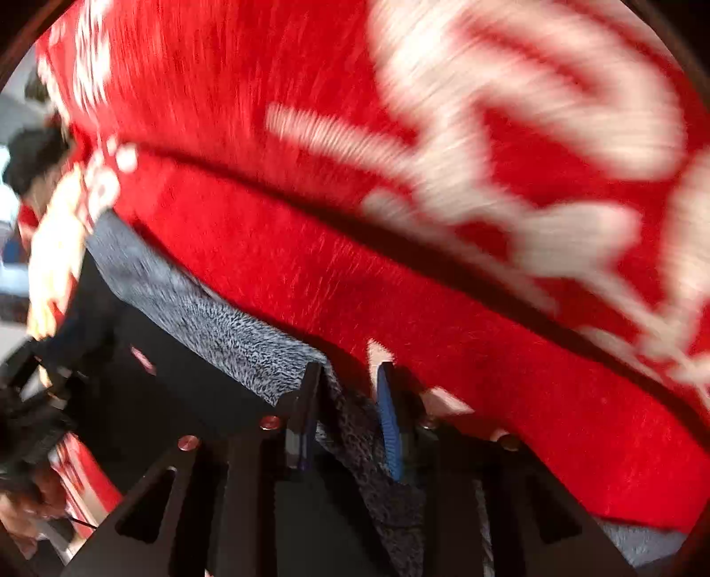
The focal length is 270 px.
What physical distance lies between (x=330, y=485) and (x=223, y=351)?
0.257 ft

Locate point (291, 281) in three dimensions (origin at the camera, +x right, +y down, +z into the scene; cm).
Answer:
(-2.7, -1.0, 12.7)

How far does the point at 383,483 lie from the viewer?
0.298 ft

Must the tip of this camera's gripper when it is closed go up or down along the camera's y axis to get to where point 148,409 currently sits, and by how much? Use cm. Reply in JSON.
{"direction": "down", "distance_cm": 2.6}

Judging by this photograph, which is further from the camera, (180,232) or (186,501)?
(180,232)

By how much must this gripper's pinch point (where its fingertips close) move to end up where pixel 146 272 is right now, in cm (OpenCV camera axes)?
(-12.4, -5.5, 0.2)

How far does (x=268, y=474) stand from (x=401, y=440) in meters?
0.040

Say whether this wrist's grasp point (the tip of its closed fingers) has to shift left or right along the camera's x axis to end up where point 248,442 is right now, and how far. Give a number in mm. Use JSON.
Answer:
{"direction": "left", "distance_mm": 30}

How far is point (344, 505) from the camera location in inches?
3.73

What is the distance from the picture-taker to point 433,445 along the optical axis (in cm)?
7.0

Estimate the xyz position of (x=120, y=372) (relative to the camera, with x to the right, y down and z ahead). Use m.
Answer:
(-0.146, 0.045, 0.124)

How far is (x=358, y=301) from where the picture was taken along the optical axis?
11.9 cm

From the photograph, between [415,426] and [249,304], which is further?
[249,304]

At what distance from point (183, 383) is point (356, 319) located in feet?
0.321

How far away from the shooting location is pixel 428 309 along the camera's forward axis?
112 millimetres

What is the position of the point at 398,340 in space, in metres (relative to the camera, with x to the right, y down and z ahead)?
(0.021, 0.016, 0.114)

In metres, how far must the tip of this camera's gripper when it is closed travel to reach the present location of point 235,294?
0.073

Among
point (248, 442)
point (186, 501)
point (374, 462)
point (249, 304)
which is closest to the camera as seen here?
point (186, 501)

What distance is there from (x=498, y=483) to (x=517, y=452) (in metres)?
0.014

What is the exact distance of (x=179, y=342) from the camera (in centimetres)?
12.7

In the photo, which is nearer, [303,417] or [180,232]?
[303,417]

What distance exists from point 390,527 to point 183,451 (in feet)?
0.277

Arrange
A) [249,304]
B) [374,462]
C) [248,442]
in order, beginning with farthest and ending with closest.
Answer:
[249,304]
[374,462]
[248,442]

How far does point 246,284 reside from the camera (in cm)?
13.3

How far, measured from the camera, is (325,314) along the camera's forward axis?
122 millimetres

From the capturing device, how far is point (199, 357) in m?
0.123

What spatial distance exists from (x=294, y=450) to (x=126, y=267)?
0.159 metres
